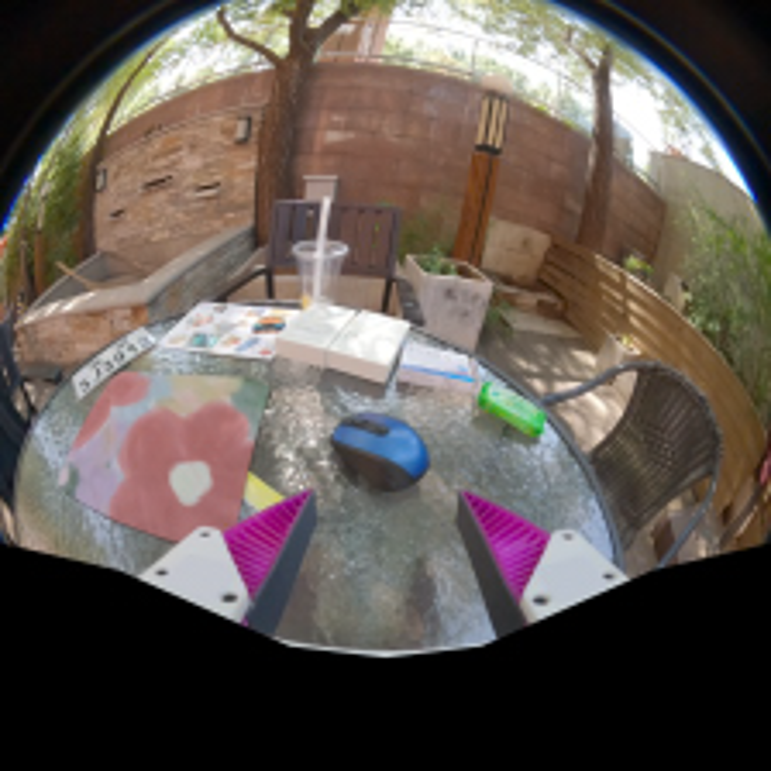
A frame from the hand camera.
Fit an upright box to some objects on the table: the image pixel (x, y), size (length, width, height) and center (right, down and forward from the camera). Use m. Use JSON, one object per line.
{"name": "blue computer mouse", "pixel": [390, 456], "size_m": [0.084, 0.052, 0.034], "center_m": [-0.005, 0.058, 0.262]}

